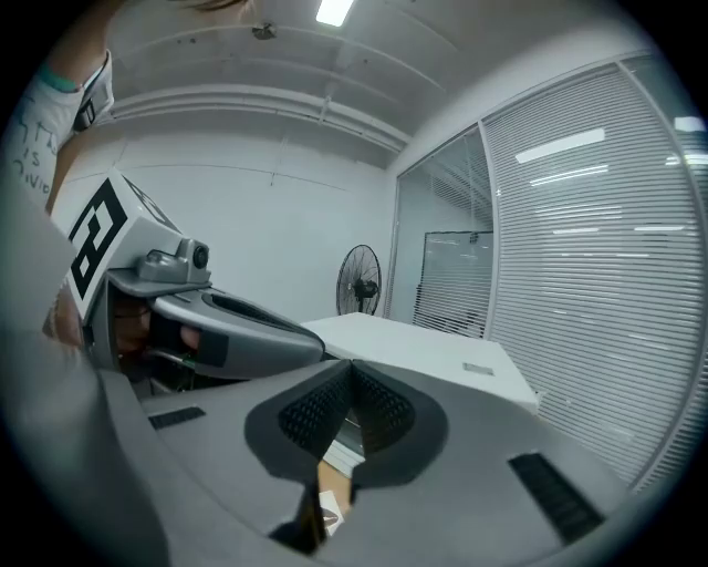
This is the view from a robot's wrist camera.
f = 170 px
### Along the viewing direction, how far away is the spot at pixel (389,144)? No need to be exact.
It's about 157 cm away.

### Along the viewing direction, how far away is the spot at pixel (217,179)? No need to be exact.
It's about 129 cm away.

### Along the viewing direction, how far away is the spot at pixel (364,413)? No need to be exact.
It's about 8 cm away.

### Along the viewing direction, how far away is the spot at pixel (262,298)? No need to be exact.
It's about 151 cm away.

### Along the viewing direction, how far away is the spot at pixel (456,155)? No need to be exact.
It's about 100 cm away.

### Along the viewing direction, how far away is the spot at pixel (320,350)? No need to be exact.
It's about 10 cm away.

